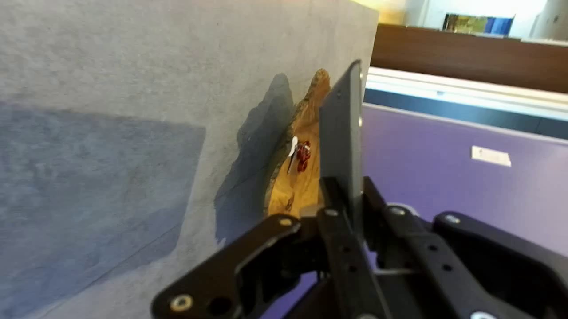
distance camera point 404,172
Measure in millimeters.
About 1040 millimeters.

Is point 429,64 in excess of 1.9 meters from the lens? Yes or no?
Yes.

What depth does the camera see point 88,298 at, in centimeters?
About 22.5 centimeters.

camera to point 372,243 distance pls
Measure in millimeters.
About 139 millimeters.

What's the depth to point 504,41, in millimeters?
About 2607 millimeters.

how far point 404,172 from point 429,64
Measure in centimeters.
About 219.6 centimeters.

